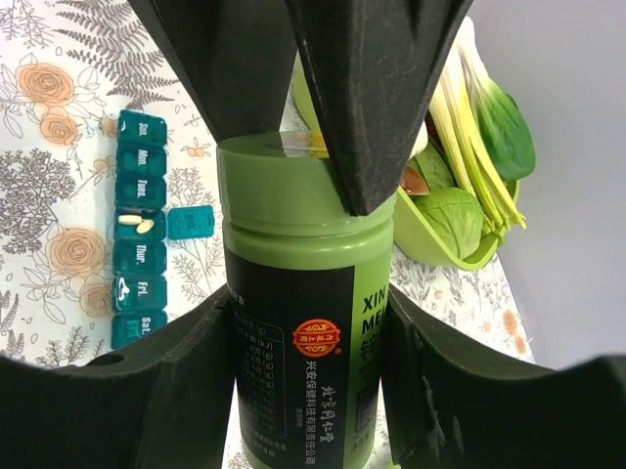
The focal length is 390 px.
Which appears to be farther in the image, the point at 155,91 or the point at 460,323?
the point at 460,323

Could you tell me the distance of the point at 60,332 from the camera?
0.924 ft

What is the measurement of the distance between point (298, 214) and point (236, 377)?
67 millimetres

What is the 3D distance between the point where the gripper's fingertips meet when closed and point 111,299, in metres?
0.224

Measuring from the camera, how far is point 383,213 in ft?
0.313

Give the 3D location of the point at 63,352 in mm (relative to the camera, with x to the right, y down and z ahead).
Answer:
(-184, 84, 280)

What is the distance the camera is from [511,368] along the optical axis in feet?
0.217

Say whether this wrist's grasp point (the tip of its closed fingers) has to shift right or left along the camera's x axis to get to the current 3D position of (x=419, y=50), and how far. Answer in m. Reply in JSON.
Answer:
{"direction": "right", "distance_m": 0.022}

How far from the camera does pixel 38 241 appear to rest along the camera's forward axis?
0.289 meters

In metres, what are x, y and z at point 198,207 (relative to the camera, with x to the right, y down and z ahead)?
(-0.099, -0.027, 0.328)

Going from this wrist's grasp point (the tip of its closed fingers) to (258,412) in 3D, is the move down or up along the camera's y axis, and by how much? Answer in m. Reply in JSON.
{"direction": "down", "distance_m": 0.034}

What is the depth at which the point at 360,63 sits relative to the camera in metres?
0.065

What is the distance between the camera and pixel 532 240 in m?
0.621

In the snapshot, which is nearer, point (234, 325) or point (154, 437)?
point (154, 437)

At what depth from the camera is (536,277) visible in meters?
0.627

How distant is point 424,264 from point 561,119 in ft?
0.975

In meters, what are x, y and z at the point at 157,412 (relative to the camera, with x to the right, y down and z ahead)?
(-0.027, 0.030, 0.067)

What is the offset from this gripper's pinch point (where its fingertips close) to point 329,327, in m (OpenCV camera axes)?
(0.005, 0.004, -0.051)

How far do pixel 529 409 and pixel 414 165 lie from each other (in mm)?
474

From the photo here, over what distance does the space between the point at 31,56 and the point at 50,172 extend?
104mm

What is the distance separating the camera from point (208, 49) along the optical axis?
0.105 metres

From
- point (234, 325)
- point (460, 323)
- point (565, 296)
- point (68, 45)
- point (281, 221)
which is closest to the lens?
point (281, 221)

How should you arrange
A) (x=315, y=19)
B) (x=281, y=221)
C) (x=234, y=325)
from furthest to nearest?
1. (x=234, y=325)
2. (x=281, y=221)
3. (x=315, y=19)

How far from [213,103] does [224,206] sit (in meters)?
0.033

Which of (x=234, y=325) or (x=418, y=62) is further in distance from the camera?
(x=234, y=325)

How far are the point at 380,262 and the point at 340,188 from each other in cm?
2.5

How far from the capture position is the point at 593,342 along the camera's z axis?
0.576m
